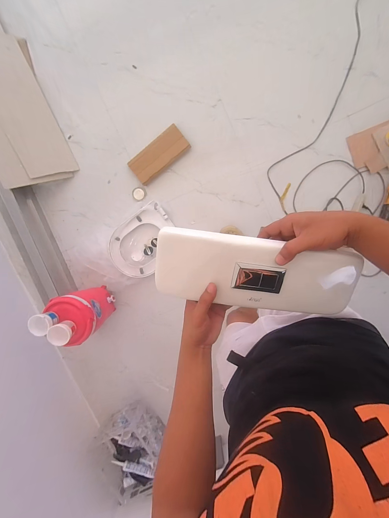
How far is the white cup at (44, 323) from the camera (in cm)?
99.5
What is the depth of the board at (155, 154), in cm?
123.7
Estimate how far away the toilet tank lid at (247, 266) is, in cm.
37.5
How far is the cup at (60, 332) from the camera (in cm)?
99.6
